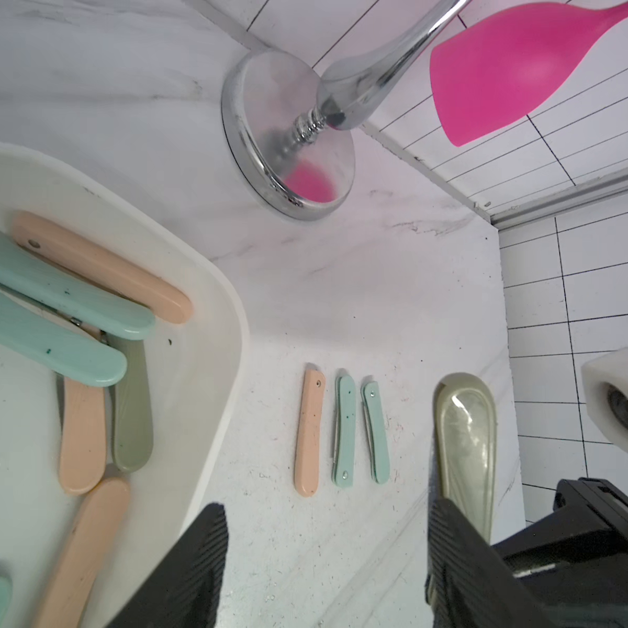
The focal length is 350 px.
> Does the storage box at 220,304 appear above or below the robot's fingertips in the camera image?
above
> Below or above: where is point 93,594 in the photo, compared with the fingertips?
below
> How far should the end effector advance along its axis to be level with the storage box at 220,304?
13.2 cm
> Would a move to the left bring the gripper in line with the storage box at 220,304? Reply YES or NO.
YES
